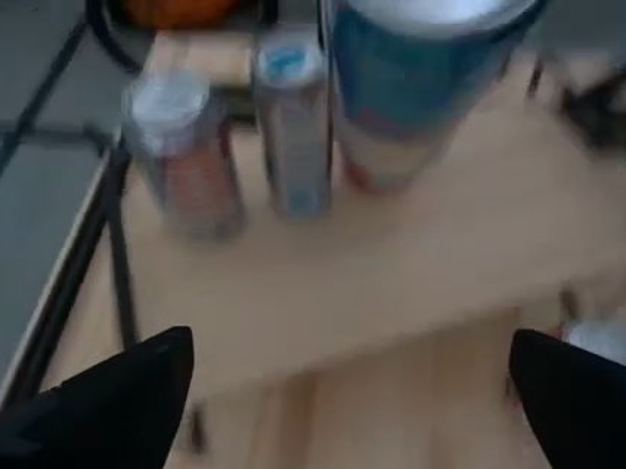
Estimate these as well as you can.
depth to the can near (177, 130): 27.7 cm.
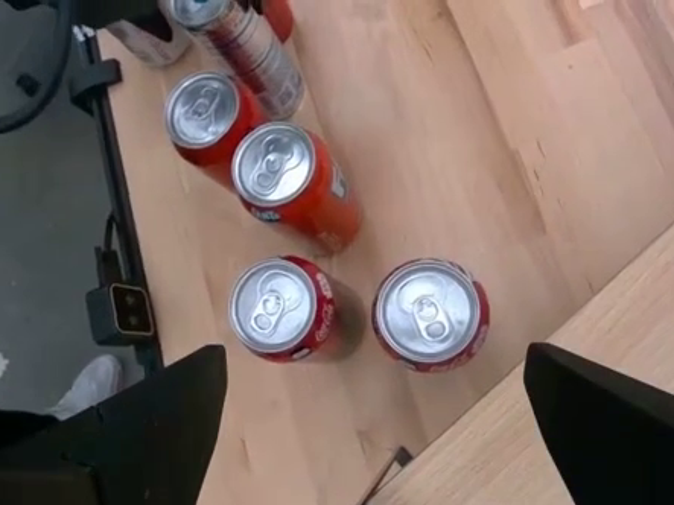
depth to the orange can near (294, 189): 29.6 cm.
